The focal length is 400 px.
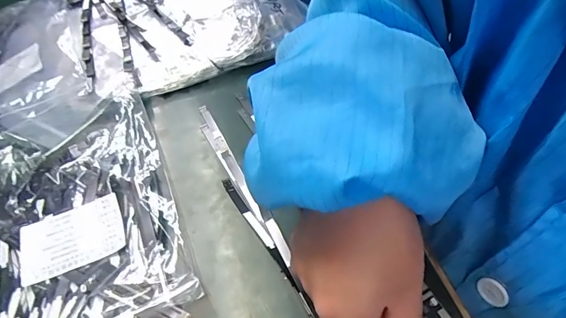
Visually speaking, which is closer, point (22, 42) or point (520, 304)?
point (520, 304)

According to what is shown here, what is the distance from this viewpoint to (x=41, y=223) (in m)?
0.302

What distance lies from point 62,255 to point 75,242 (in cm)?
1.2

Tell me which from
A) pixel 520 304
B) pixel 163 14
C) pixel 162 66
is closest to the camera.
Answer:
pixel 520 304

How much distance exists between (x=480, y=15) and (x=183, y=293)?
222 mm

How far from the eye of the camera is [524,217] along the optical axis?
21.0 centimetres

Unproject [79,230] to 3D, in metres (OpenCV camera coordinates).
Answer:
(-0.148, 0.052, 0.297)

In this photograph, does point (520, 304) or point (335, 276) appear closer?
point (335, 276)

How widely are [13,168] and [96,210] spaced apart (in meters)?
0.103

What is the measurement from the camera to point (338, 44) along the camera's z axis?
0.628ft

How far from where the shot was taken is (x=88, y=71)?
0.395 meters

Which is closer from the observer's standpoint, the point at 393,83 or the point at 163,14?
the point at 393,83

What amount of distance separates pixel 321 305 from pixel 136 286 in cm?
12.9

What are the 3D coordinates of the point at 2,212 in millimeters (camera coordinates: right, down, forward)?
(-215, 41, 313)

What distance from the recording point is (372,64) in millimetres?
182

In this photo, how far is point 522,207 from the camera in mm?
210

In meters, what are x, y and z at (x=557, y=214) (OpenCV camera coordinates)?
(0.136, 0.028, 0.196)

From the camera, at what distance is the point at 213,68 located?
392 mm

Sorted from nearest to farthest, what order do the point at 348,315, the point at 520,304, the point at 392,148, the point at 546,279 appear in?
1. the point at 392,148
2. the point at 348,315
3. the point at 546,279
4. the point at 520,304

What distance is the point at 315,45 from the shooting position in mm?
200

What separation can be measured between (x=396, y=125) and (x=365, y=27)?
0.051 meters

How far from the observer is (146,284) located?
25.8 centimetres

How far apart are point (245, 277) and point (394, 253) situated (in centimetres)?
11.5
